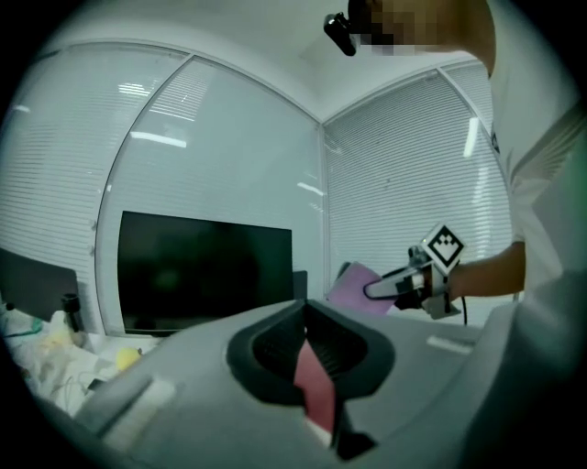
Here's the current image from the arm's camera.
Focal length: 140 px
greater camera distance (the point at [265, 286], the point at [303, 113]) = point at [303, 113]
the point at [178, 169] ↔ the point at [265, 286] distance (centimetres) = 67
camera-to-point at [243, 125] distance (centimetres) = 71
